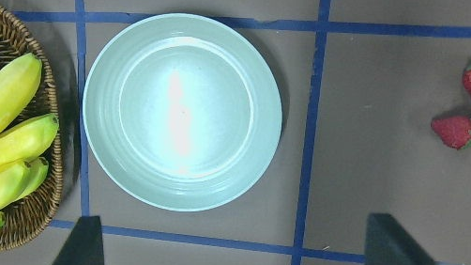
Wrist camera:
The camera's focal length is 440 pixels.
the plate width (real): 20 cm
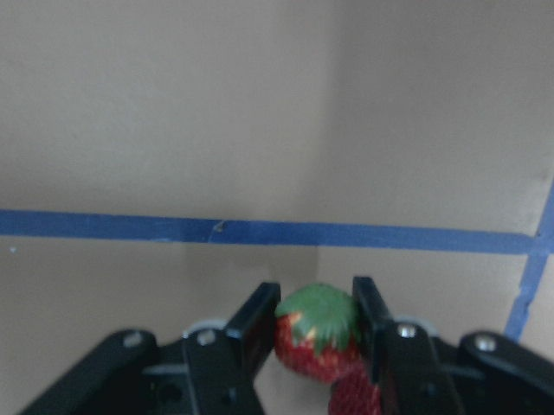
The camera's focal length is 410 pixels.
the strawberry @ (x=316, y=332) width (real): 3 cm
